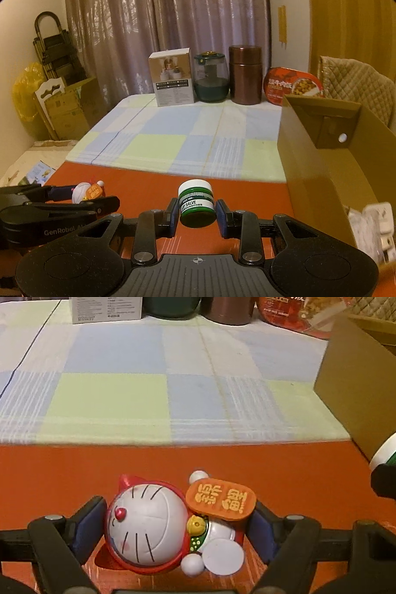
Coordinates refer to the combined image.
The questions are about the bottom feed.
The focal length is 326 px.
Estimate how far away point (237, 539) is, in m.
0.128
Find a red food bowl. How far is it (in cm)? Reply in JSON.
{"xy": [303, 303], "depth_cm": 60.5}
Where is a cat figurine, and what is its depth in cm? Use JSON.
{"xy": [171, 530], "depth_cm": 12.5}
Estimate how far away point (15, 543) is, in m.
0.086
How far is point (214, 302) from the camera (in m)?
0.605
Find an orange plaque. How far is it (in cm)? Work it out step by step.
Pixel: (221, 502)
Edges: (187, 490), (254, 507)
Span in the image = √((254 − 187)² + (507 − 490)²) = 69 px
Actual span ≈ 2.9 cm
Depth = focal length × actual span / span in the image = 326 × 2.9 / 69 = 13.7 cm
